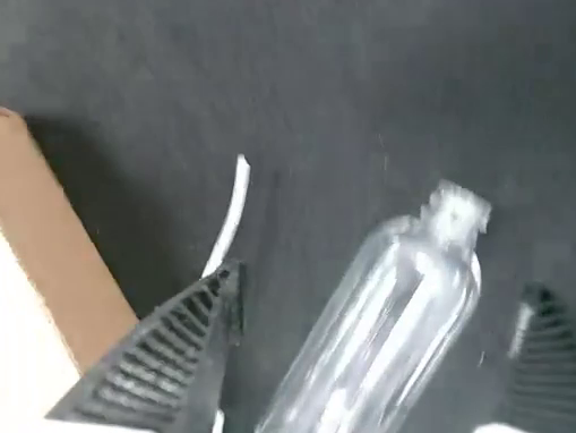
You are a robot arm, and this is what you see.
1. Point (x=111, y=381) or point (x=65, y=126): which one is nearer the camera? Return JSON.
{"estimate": "point (x=111, y=381)"}
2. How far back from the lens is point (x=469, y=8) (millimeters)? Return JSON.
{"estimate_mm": 185}
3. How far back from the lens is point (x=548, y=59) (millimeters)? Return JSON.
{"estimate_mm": 179}
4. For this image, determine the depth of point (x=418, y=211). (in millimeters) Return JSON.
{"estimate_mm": 193}
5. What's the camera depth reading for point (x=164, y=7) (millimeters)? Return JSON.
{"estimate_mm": 215}
